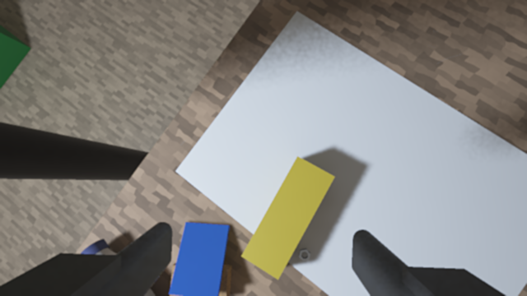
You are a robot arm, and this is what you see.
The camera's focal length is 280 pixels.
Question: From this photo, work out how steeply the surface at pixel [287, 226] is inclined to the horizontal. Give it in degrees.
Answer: around 0 degrees

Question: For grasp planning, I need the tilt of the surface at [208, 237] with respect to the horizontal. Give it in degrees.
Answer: around 23 degrees

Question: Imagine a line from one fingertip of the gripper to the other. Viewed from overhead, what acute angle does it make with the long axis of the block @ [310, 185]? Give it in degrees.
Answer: around 62 degrees

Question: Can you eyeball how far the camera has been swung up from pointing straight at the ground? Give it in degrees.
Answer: around 10 degrees

